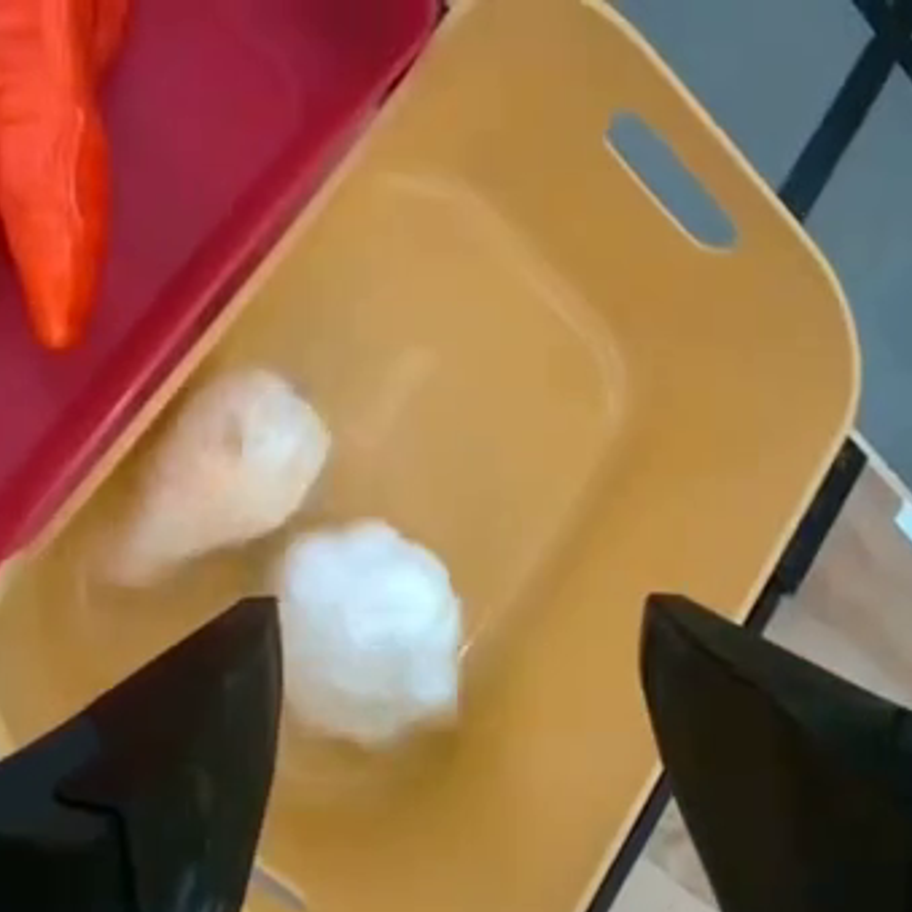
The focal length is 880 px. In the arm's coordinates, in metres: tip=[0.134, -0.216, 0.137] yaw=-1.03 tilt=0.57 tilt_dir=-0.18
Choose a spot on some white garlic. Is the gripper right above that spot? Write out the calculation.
White garlic: at (369, 628)
Spot straight below the gripper: (216, 586)
Gap right in the picture ≈ 0.026 m
Gap up in the picture ≈ -0.009 m
Picture right, in the arm's axes = (cos(yaw), sin(yaw)) = (cos(-1.03), sin(-1.03)) = (0.515, -0.857)
Picture up, in the arm's axes = (-sin(yaw), cos(yaw)) = (0.857, 0.515)
Move = gap right × picture right + gap up × picture up = 0.026 × (0.515, -0.857) + (-0.009) × (0.857, 0.515) = (0.006, -0.027) m
Goal = tip + move = (0.134, -0.216) + (0.006, -0.027) = (0.140, -0.243) m
Distance to move = √(0.006² + (-0.027)²) = 0.028 m
Lined up (within 0.02 m)? 0.028 ≥ 0.02, so no
